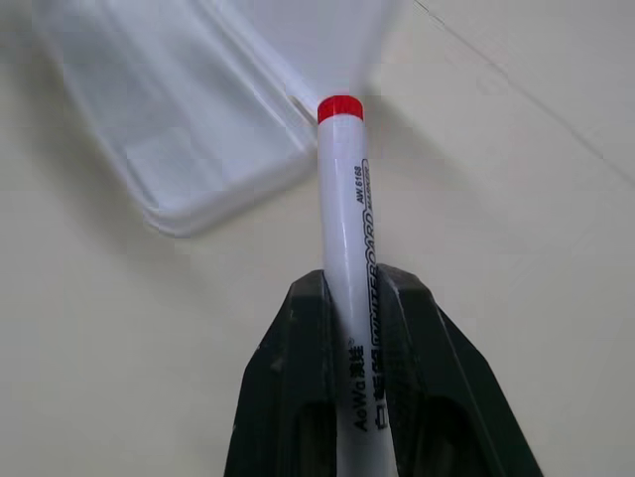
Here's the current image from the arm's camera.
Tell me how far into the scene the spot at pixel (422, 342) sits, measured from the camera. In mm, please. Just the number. 65
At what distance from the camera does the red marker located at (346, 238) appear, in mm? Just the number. 92
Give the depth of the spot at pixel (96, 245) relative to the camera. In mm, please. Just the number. 188
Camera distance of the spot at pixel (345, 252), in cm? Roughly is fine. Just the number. 9
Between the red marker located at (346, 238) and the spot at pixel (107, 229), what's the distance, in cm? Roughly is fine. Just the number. 15
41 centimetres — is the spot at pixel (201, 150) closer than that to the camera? Yes
